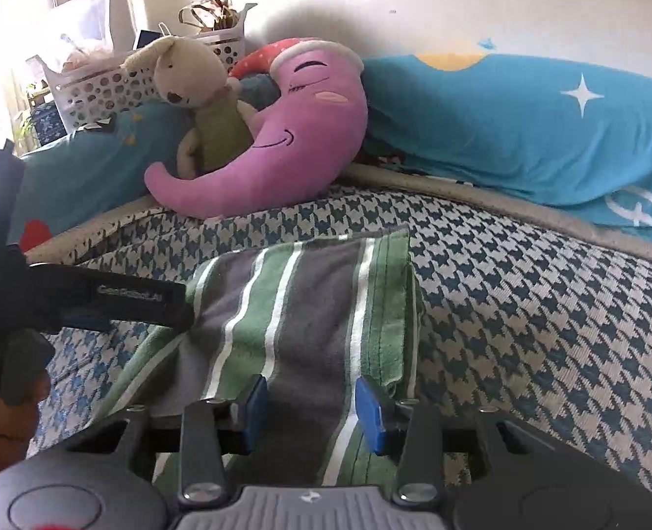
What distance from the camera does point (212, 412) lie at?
0.083 metres

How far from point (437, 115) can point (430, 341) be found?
31.5cm

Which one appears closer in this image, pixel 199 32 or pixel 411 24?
pixel 411 24

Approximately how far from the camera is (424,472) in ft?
0.193

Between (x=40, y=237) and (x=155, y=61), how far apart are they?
0.912ft

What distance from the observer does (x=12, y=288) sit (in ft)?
0.429

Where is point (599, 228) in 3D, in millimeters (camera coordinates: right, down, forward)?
(275, -44, 293)

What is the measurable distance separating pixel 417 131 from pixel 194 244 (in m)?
0.304

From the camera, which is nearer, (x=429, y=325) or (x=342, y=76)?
(x=429, y=325)

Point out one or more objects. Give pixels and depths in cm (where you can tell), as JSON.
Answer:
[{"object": "folded striped green-and-grey garment", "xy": [306, 301]}, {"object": "blue-and-grey houndstooth blanket", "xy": [551, 312], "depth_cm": 21.5}]

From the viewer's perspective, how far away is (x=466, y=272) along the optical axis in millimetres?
270

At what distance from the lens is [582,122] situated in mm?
290

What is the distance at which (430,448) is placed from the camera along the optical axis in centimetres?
6.8

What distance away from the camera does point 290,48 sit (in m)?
0.442

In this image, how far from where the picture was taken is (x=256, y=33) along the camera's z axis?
2.257 ft

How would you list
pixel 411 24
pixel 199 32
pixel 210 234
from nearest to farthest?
pixel 210 234 < pixel 411 24 < pixel 199 32

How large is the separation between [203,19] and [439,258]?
649 mm

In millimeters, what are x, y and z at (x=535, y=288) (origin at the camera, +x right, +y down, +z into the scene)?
(155, 14, 240)
